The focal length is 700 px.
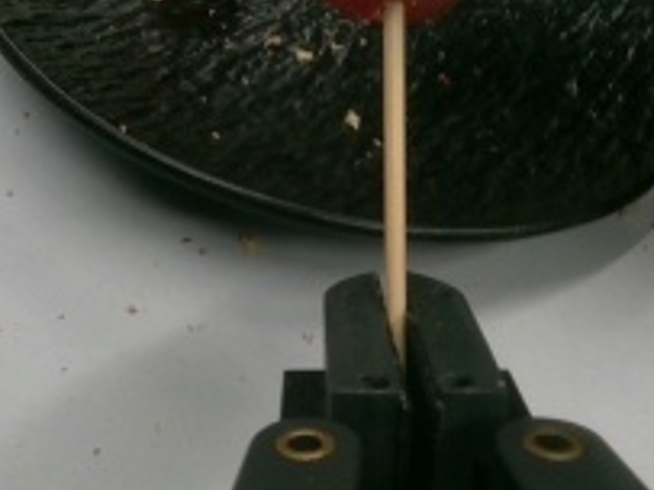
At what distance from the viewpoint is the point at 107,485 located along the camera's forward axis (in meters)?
0.119

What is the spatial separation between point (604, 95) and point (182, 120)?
0.402 feet

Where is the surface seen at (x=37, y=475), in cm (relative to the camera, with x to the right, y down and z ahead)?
(-5.0, 4.0, 11.7)

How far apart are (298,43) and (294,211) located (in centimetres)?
7.6

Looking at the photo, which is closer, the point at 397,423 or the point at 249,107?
the point at 397,423

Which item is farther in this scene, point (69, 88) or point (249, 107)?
point (249, 107)

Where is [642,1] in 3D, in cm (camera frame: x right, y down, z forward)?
(10.3, -7.9, 23.4)

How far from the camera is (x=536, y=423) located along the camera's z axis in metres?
0.072

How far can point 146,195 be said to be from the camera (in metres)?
0.163

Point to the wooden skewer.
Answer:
(394, 162)

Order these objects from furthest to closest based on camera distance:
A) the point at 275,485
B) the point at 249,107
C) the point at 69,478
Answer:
the point at 249,107 → the point at 69,478 → the point at 275,485

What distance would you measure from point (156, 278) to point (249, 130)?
0.134 ft

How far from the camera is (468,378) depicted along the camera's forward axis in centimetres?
7.7

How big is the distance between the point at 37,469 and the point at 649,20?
0.218m

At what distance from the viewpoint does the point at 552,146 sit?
18.5 cm

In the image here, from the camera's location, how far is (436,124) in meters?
0.187

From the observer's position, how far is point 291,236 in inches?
6.49

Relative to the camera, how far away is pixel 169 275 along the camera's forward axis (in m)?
0.150

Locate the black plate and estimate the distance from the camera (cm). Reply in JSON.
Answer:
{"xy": [533, 85], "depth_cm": 20.8}
